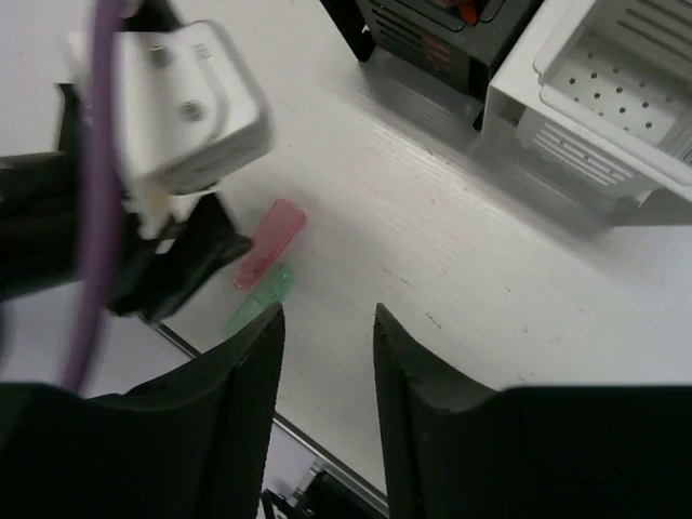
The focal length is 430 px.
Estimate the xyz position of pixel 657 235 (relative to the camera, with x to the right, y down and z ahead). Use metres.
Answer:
(0.206, -0.020, 0.277)

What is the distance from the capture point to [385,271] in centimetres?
32.7

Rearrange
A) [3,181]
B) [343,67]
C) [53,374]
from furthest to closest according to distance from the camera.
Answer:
[53,374]
[343,67]
[3,181]

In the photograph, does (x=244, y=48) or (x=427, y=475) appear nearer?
(x=427, y=475)

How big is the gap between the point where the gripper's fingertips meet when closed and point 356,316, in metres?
0.190

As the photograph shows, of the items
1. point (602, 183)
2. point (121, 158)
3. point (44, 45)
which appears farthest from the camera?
point (44, 45)

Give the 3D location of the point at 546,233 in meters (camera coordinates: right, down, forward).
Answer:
(0.140, -0.023, 0.295)

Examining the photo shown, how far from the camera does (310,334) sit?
34.9 cm

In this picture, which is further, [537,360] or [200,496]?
[537,360]

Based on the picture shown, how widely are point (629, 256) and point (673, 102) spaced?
0.318 feet

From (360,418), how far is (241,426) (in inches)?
10.78

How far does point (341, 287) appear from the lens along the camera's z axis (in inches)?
13.31

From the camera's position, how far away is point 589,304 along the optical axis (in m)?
0.291

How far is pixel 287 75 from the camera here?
334 mm

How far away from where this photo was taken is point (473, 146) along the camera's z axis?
303mm

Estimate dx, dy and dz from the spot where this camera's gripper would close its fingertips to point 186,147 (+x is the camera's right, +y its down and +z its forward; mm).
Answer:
(-41, -52, -24)

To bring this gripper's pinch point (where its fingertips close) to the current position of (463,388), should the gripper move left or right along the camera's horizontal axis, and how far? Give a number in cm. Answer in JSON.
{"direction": "right", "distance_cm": 2.8}

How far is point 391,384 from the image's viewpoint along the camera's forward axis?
90 millimetres

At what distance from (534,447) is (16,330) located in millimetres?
536

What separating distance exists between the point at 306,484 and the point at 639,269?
12.11 inches

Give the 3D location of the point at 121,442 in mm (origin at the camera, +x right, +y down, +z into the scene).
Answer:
(-25, 20, 47)

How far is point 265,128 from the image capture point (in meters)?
0.136

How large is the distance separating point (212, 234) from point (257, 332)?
0.079 meters

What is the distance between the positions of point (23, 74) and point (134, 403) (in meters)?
0.485

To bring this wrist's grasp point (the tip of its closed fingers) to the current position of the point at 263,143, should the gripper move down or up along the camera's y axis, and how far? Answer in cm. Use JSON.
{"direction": "up", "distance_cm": 5.8}

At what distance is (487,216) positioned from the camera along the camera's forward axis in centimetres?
30.4

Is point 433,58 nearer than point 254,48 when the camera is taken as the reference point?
Yes
